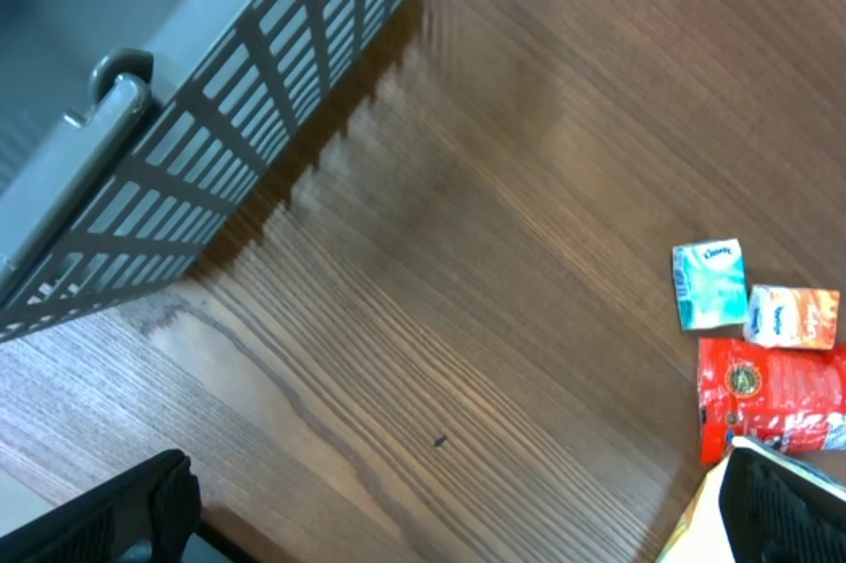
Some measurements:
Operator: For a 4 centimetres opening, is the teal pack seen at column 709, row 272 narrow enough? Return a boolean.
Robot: false
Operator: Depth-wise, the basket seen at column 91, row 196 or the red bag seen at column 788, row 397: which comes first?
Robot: the basket
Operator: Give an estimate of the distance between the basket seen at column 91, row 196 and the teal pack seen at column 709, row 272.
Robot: 42.4 centimetres
